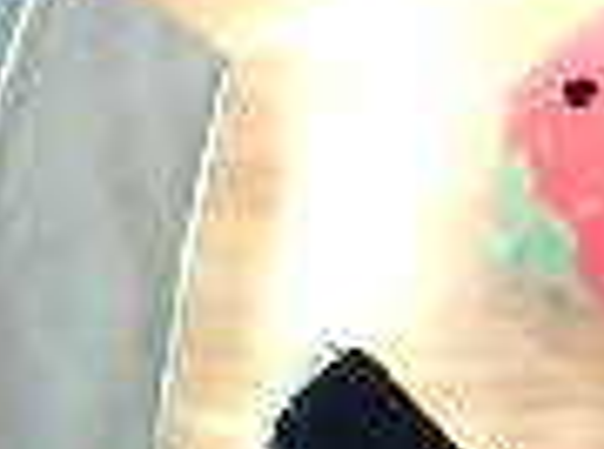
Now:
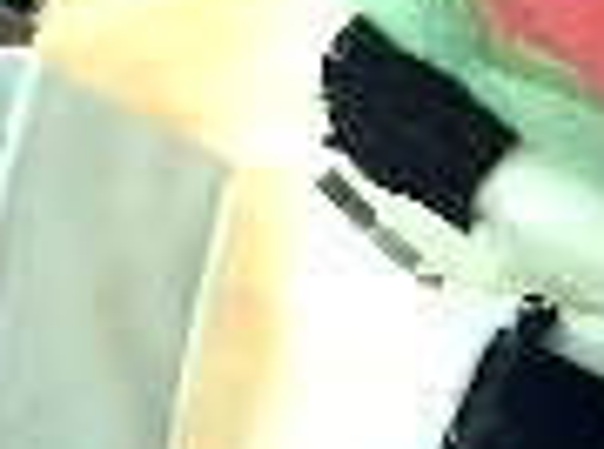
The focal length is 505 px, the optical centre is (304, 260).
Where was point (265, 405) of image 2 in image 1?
[266, 267]
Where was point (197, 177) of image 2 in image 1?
[200, 61]
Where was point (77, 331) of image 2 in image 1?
[84, 182]
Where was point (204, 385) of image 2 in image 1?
[206, 262]
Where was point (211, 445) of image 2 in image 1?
[213, 319]
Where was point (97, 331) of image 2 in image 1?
[103, 187]
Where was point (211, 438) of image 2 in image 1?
[213, 312]
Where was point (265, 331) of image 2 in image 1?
[265, 198]
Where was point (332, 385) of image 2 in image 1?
[332, 233]
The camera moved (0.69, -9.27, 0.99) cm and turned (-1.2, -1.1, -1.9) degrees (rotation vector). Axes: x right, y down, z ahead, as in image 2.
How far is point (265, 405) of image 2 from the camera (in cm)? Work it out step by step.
Same point in image 1: (266, 267)
Lens distortion: small
Corrected for the turn = (266, 267) rotated by (1.2, 1.1, 1.9) degrees = (276, 255)
Disparity in y = 255 - 405 = -150 px
Pixels from centre = 255 - 260 = -5 px
Depth = (focal length * move down - pixels from centre * move ahead) / disparity = (505 * (-9.27) - (-5) * 0.99) / (-150) = (-4681.35 - (-4.95)) / (-150) = -4676.4 / (-150) = 31.2 cm
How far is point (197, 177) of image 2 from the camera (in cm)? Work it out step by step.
Same point in image 1: (200, 61)
Lens distortion: too large to triangulate
Depth by eye: about 32.5 cm
